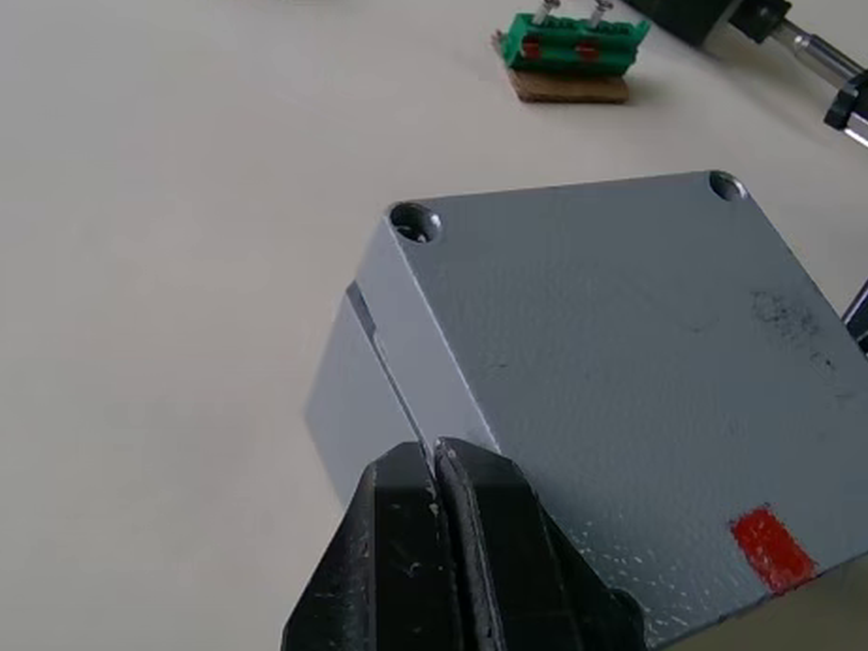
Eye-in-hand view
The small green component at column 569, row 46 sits twenty-two centimetres from the camera.
